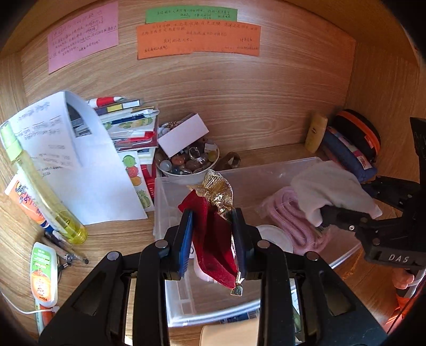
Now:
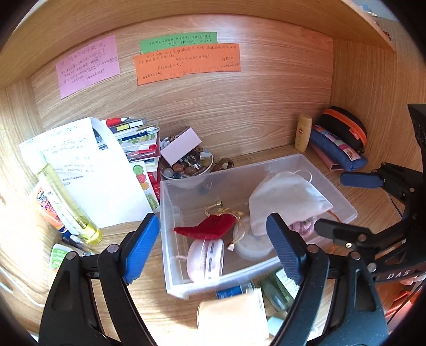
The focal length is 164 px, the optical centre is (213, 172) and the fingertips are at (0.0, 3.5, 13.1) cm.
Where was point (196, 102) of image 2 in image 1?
[204, 85]
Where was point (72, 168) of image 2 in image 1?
[48, 158]
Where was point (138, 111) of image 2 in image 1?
[135, 90]
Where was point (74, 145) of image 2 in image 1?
[46, 130]
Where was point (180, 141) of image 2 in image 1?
[182, 129]
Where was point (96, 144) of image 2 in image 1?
[73, 128]
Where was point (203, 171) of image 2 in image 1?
[207, 167]
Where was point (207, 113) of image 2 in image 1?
[215, 99]
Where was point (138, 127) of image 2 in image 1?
[132, 108]
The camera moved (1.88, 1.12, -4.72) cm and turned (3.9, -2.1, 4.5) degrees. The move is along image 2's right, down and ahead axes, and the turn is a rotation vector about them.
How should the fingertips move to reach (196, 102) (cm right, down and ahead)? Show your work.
In image 1: (204, 85)
Lens distortion: too large to triangulate
Depth ≈ 31.3 cm
Right of the camera ≈ -3.5 cm
Down from the camera ≈ -14.2 cm
From the fingertips = (right, down, depth) - fingertips = (-3.5, -14.2, 31.3) - (0.0, 3.5, 13.1) = (-3.5, -17.7, 18.2) cm
Between the fingers? no
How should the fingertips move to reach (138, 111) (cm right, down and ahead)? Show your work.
In image 1: (135, 90)
Lens distortion: too large to triangulate
Depth ≈ 28.7 cm
Right of the camera ≈ -15.1 cm
Down from the camera ≈ -12.1 cm
From the fingertips = (right, down, depth) - fingertips = (-15.1, -12.1, 28.7) - (0.0, 3.5, 13.1) = (-15.1, -15.6, 15.6) cm
Between the fingers? no
